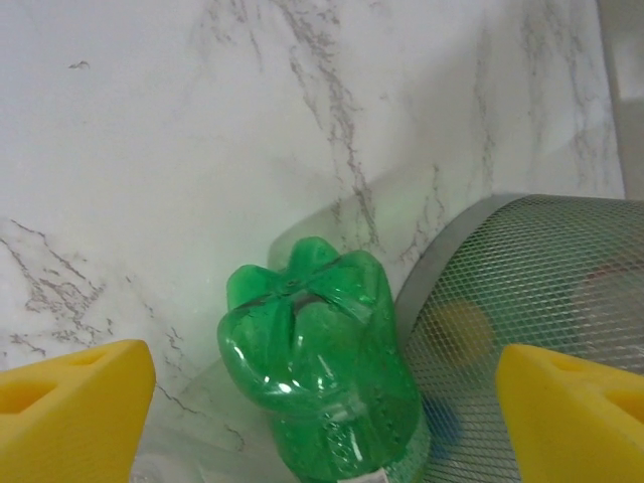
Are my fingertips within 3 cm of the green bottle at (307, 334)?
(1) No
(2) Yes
2

